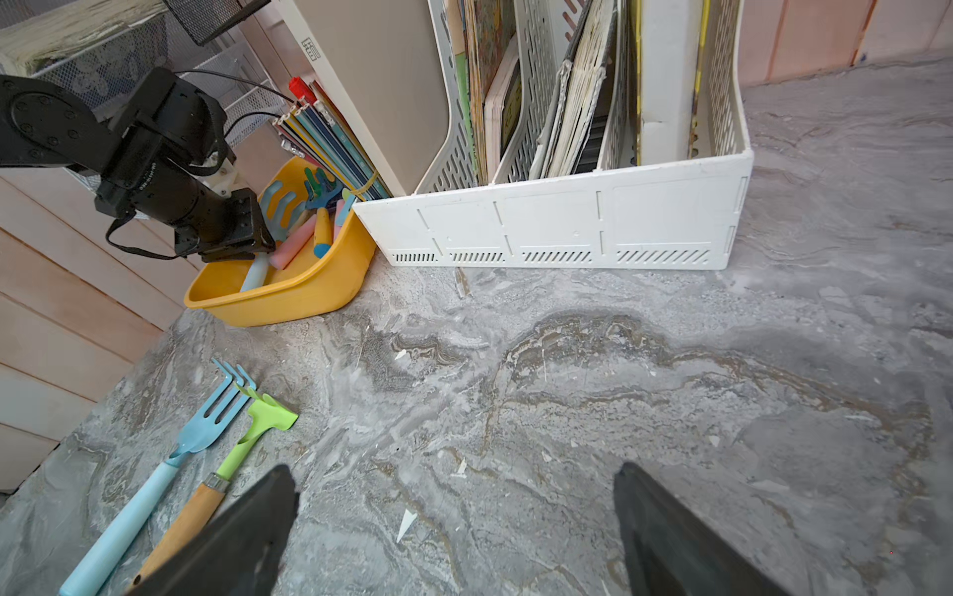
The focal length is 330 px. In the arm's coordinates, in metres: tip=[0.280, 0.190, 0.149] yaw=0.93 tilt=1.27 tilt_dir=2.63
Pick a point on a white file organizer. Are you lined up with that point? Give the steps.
White file organizer: pixel (650, 216)
Going straight down, the gripper lands at: (556, 565)
Error right in the image ≈ 0.115 m
Error up in the image ≈ 0.178 m
Image right, in the arm's axes = (cos(yaw), sin(yaw)) = (cos(0.93), sin(0.93)) = (0.598, 0.802)
Image up, in the arm's axes = (-sin(yaw), cos(yaw)) = (-0.802, 0.598)
Move = error right × image right + error up × image up = 0.115 × (0.598, 0.802) + 0.178 × (-0.802, 0.598) = (-0.074, 0.199) m
Goal = tip + move = (0.280, 0.190) + (-0.074, 0.199) = (0.206, 0.389) m
Distance to move = √((-0.074)² + 0.199²) = 0.212 m
Lined up (within 0.02 m)? 0.212 ≥ 0.02, so no
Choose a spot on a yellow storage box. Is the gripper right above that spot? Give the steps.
Yellow storage box: pixel (306, 290)
Going straight down, the gripper lands at: (556, 565)
Error right in the image ≈ -0.216 m
Error up in the image ≈ 0.228 m
Image right, in the arm's axes = (cos(yaw), sin(yaw)) = (cos(0.93), sin(0.93)) = (0.598, 0.802)
Image up, in the arm's axes = (-sin(yaw), cos(yaw)) = (-0.802, 0.598)
Move = error right × image right + error up × image up = -0.216 × (0.598, 0.802) + 0.228 × (-0.802, 0.598) = (-0.312, -0.037) m
Goal = tip + move = (0.280, 0.190) + (-0.312, -0.037) = (-0.032, 0.153) m
Distance to move = √((-0.312)² + (-0.037)²) = 0.314 m
Lined up (within 0.02 m)? 0.314 ≥ 0.02, so no
